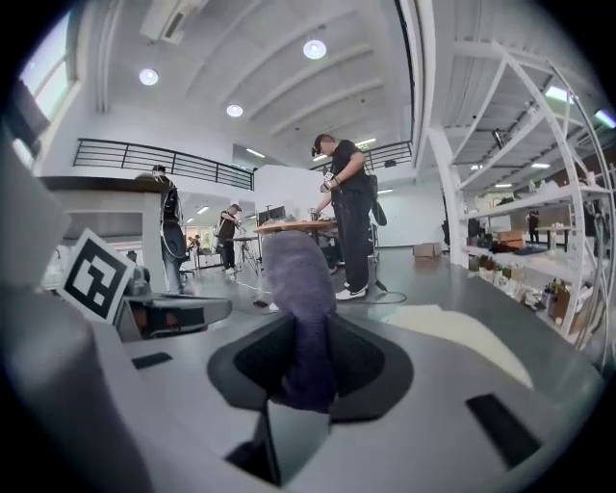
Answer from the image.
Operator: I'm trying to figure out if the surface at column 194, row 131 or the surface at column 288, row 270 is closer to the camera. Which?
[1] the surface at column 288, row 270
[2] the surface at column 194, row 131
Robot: 1
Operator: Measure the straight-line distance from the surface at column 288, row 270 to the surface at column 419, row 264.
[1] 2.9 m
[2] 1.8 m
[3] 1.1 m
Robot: 1
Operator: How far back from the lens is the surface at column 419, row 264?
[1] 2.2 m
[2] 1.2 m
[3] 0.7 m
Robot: 1
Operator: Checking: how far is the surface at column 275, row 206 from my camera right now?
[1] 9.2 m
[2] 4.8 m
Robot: 2
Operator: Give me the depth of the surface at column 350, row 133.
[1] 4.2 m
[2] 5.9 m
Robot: 2
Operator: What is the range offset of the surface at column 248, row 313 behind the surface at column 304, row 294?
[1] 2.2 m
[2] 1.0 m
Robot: 2
